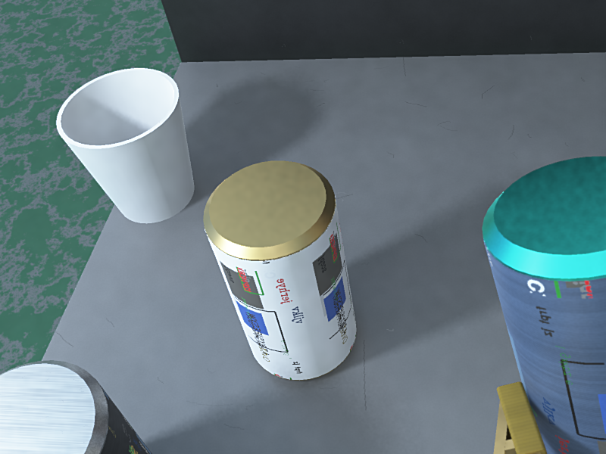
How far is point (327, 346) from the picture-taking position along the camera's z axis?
382 millimetres

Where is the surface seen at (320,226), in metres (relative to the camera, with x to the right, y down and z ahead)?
(0.008, 0.000, 0.322)

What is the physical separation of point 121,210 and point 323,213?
23.4 centimetres

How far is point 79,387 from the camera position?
0.295 meters

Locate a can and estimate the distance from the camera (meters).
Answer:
[284, 266], 0.321 meters

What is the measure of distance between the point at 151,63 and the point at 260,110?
1.475 m

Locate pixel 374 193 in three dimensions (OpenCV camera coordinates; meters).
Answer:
(0.052, -0.024, 0.496)

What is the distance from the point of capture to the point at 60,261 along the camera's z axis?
1.494 metres

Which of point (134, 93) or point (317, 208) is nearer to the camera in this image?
point (317, 208)

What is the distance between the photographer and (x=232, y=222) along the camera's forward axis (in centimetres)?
32.9

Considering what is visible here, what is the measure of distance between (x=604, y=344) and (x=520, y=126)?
1.206ft

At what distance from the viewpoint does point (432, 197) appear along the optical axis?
1.591 ft

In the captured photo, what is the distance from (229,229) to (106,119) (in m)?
0.226

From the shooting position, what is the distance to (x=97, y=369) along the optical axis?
16.98 inches

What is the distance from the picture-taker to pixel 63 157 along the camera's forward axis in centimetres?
173.0

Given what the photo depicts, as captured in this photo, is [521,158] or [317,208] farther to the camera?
[521,158]

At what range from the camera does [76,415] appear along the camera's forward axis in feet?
0.937

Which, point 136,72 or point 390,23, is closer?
point 136,72
